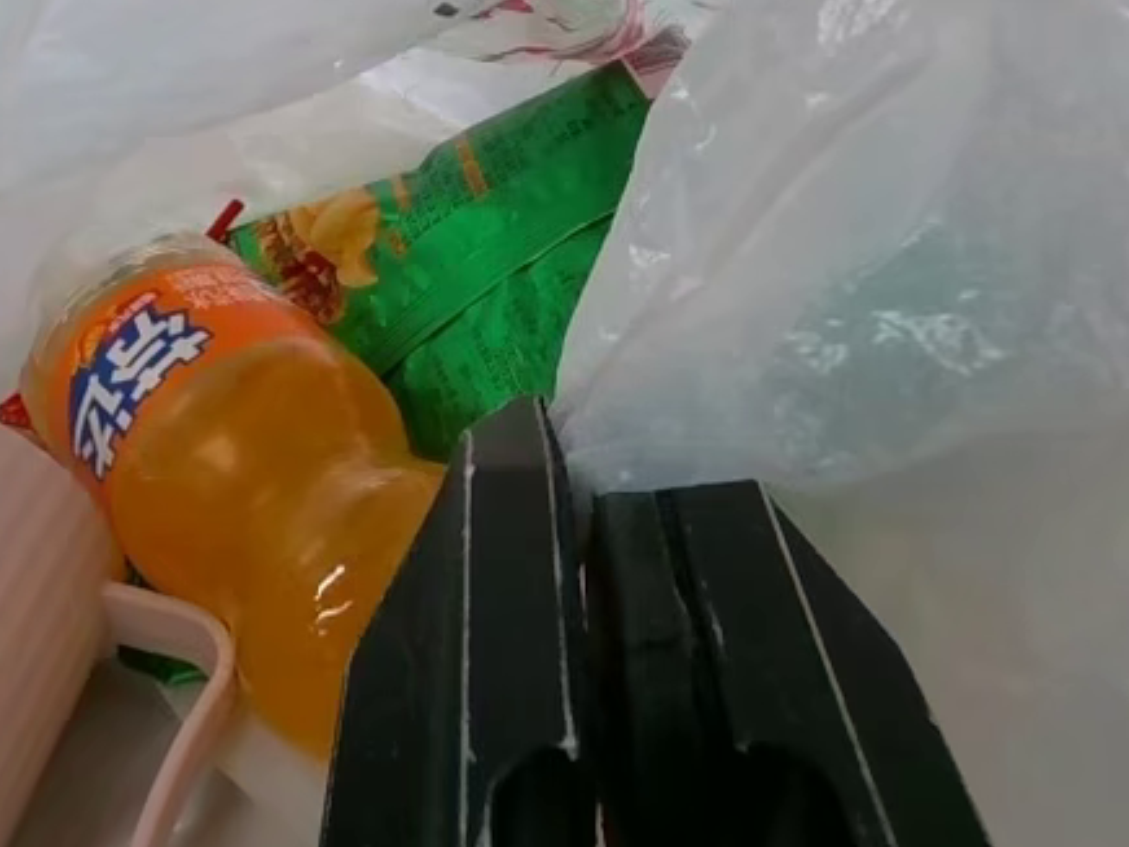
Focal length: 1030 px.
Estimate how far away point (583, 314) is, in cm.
8.5
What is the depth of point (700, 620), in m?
0.07
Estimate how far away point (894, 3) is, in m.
0.08
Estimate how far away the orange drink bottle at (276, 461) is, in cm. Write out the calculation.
Physical size ≈ 5.1 cm
Edge pixels: (145, 579), (373, 376)
Apparent size = √((373 − 145)² + (579 − 376)²) = 305 px
Distance from the camera = focal length × physical size / apparent size = 1030 × 5.1 / 305 = 17.2 cm
